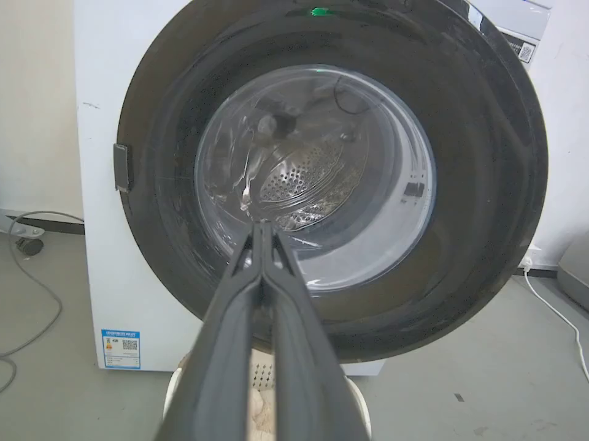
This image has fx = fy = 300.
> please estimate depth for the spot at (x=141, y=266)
Depth: 47.9 centimeters.
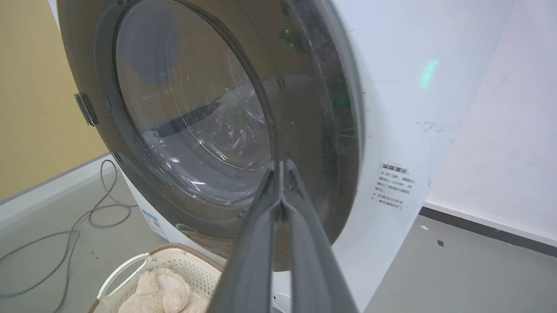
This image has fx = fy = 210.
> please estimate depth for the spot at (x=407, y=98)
Depth: 16.1 centimeters.
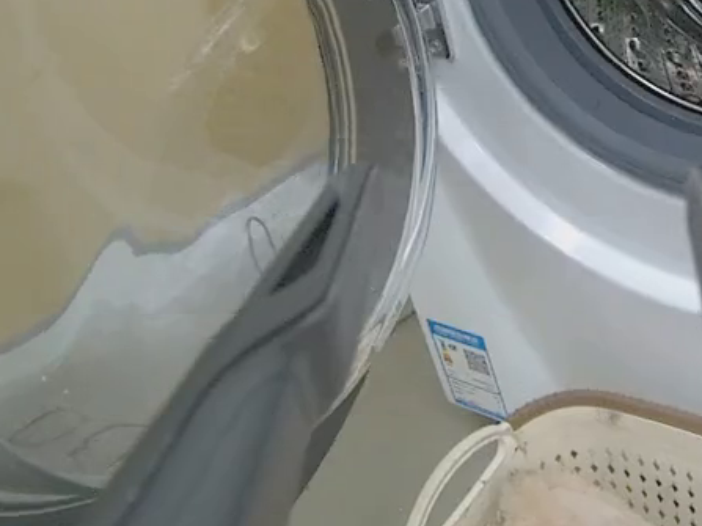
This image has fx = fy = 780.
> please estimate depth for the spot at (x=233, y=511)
Depth: 7.3 centimeters.
